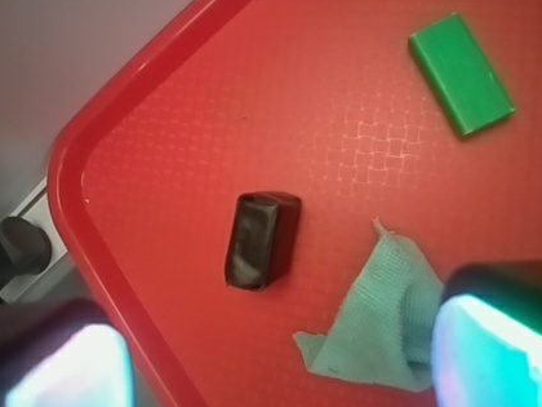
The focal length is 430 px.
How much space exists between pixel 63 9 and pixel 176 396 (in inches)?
9.09

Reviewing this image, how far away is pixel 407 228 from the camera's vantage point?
0.234 meters

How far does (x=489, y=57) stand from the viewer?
22.1cm

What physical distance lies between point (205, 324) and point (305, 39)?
0.186m

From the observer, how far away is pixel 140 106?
285 mm

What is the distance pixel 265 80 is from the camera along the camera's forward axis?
25.9 centimetres

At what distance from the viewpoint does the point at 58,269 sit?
1.006 ft

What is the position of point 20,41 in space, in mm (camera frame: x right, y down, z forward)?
(-134, -85, 219)

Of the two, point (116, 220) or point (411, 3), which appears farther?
point (116, 220)

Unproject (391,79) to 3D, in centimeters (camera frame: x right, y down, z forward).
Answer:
(6.9, -7.1, 23.7)

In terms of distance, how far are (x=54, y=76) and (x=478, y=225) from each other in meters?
0.258

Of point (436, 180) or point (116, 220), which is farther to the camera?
point (116, 220)

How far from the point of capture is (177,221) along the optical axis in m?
0.276

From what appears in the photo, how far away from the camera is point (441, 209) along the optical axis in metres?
0.228

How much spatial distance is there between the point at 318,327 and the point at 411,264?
0.084 meters

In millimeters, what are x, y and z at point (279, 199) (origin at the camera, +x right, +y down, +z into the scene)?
(4, -2, 218)

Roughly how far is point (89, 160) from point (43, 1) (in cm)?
11.5

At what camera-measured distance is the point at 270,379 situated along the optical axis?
0.841 ft

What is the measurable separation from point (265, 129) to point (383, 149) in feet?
0.237

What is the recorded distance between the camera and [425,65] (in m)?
0.220
